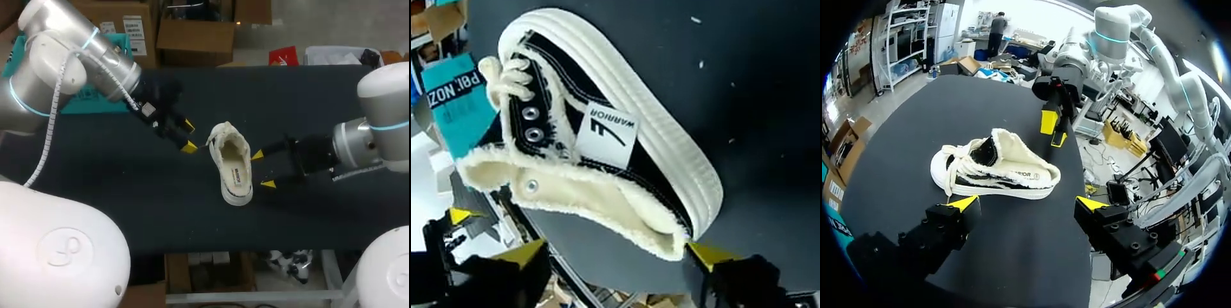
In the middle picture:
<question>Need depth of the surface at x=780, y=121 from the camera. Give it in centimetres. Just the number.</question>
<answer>11.3</answer>
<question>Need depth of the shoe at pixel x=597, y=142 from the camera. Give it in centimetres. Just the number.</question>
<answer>15.0</answer>
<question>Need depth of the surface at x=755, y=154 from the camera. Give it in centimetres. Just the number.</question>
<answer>13.4</answer>
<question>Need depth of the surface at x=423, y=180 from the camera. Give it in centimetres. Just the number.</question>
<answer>280.3</answer>
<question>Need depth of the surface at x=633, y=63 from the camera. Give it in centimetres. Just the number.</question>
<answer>17.3</answer>
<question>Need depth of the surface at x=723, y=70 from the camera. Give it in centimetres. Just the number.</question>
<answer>12.6</answer>
